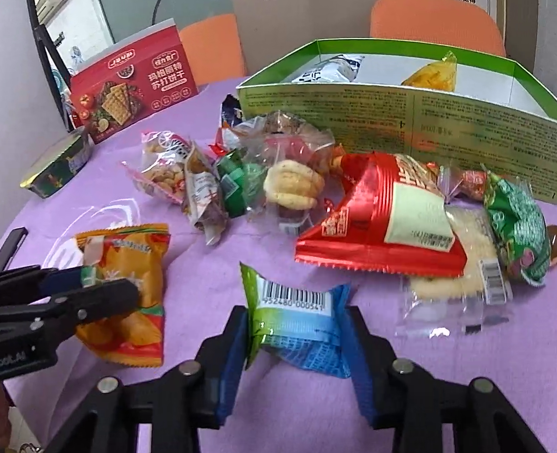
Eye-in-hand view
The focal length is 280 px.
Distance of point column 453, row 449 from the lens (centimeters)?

~7.2 cm

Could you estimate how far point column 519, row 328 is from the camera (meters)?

~0.097 m

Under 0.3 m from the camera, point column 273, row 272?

yes

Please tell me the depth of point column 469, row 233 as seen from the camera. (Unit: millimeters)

~129 mm

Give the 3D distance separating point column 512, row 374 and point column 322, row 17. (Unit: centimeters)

~84.1 cm

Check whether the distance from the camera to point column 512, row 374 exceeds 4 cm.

yes

